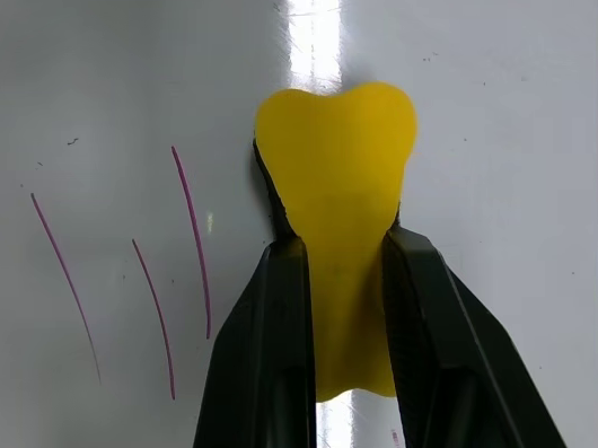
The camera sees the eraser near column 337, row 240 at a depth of 0.093 metres.
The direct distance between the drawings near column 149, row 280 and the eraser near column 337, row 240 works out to 0.054 metres.
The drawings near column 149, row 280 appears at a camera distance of 0.117 metres.
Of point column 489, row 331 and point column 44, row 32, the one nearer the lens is point column 489, row 331.
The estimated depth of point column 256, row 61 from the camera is 0.111 metres.
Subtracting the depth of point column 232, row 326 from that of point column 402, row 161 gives 0.023 metres.
